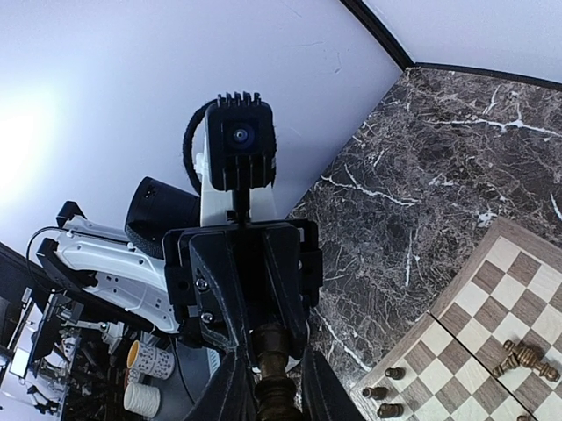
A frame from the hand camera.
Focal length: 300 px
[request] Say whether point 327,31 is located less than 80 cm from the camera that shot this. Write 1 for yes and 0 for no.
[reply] 1
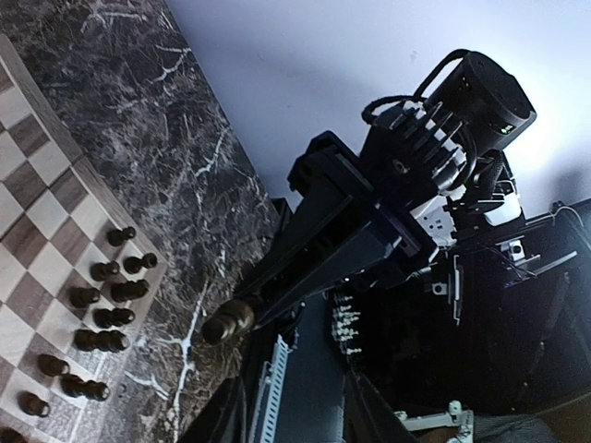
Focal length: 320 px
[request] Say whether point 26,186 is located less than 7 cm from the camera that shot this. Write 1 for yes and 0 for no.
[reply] 0
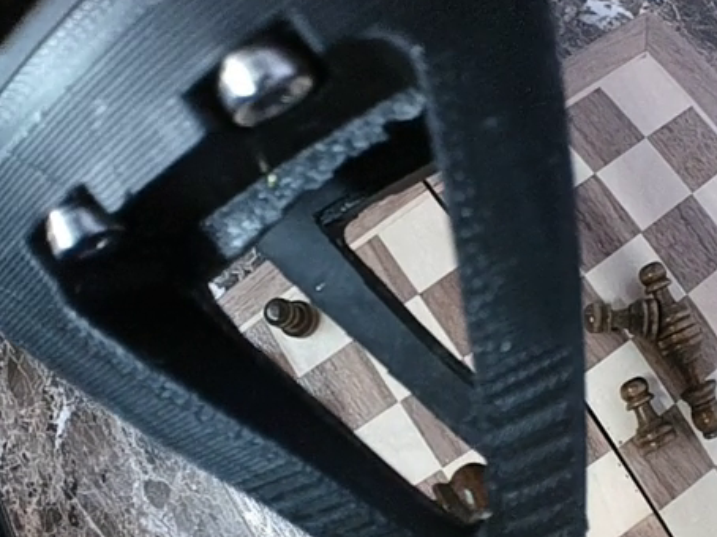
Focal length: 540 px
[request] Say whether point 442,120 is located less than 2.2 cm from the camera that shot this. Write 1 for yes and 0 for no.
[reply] 0
